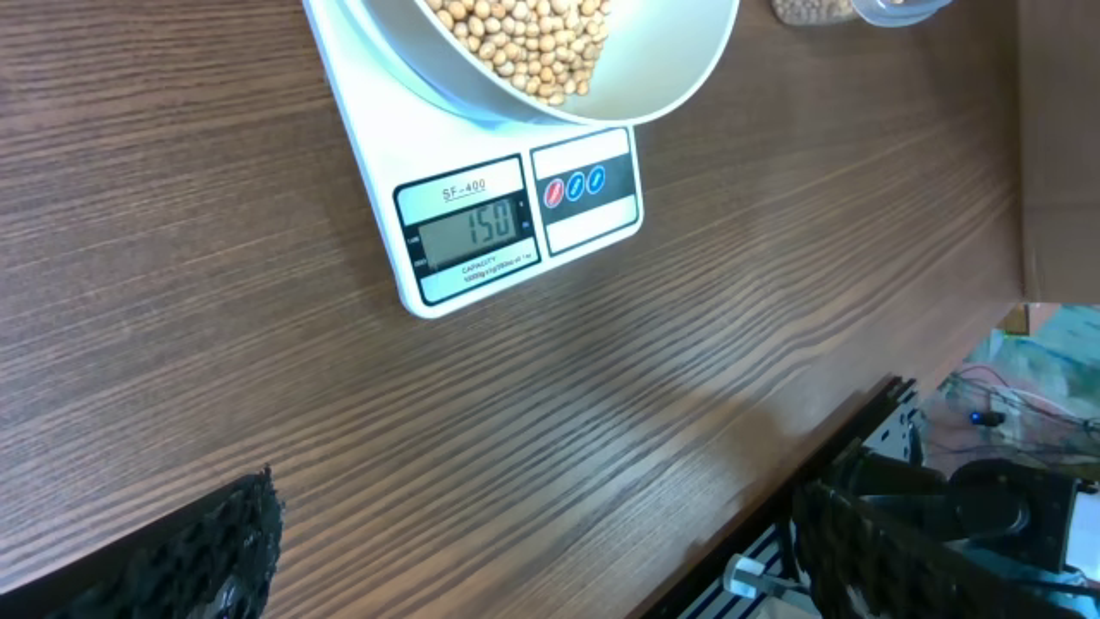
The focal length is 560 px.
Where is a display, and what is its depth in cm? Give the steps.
Location: (471, 231)
Endpoints: (464, 212), (477, 253)
Size in pixels = sqrt((477 - 464)^2 + (253 - 212)^2) = 43 px
Real size ≈ 2.0 cm
Depth = focal length * real size / size in pixels = 560 * 2.0 / 43 = 26.0 cm
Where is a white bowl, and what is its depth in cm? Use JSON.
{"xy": [671, 33], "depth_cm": 24.2}
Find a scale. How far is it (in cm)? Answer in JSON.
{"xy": [506, 196], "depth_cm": 26.7}
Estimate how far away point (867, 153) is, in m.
0.500
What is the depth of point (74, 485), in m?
0.197
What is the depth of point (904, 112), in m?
0.535
